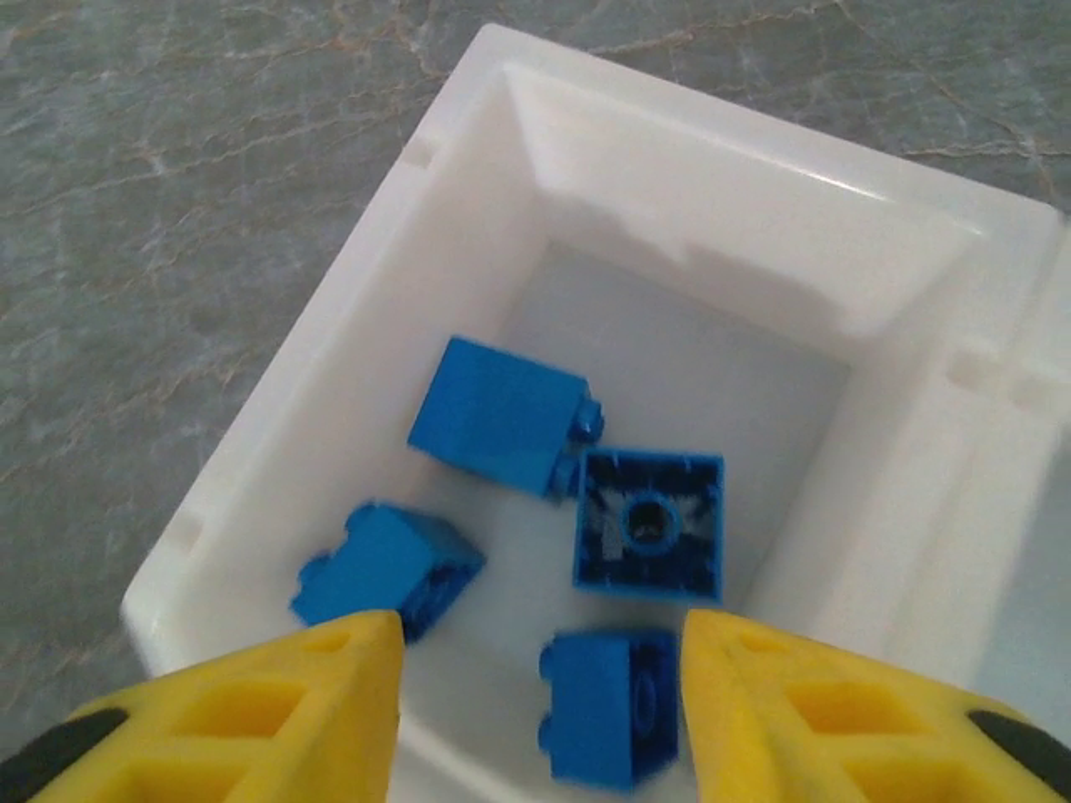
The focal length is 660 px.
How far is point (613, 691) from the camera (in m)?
0.15
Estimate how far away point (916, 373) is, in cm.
11.6
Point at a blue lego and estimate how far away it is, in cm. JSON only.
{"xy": [504, 417], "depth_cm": 16.4}
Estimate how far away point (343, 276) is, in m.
0.13
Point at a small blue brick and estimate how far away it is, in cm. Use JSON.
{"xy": [653, 506], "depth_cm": 14.7}
